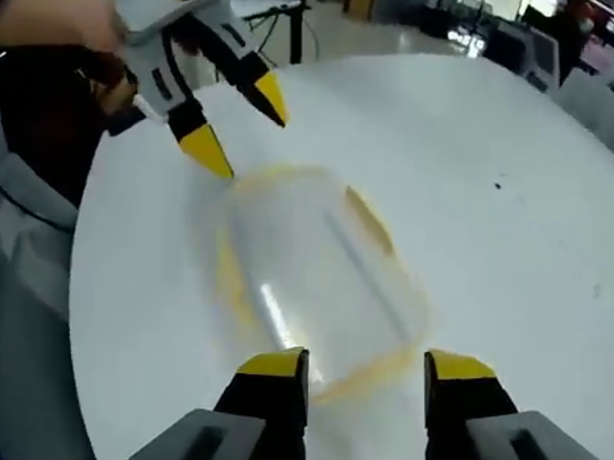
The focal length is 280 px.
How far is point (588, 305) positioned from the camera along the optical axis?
19.5 centimetres

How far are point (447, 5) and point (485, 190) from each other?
16.831ft

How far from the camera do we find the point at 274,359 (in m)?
0.099

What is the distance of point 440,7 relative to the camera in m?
3.218

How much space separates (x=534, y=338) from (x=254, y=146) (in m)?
0.413

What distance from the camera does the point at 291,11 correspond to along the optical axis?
1.590 feet

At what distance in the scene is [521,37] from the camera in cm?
231.2

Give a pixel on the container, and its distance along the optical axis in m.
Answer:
[315,276], 0.256 m

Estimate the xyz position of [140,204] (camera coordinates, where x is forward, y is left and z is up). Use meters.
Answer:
(0.328, 0.228, 0.032)

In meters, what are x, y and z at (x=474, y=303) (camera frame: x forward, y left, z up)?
(0.223, -0.156, -0.072)

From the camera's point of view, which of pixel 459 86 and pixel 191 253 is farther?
pixel 459 86

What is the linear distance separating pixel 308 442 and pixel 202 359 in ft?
0.367

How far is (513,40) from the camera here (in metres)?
2.428

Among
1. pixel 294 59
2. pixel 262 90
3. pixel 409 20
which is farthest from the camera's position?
pixel 409 20

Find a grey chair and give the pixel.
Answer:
[8, 305]

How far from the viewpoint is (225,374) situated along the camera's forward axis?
0.675ft

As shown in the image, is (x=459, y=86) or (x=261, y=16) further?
(x=459, y=86)

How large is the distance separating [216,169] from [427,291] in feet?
0.683

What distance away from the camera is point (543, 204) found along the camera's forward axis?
291mm
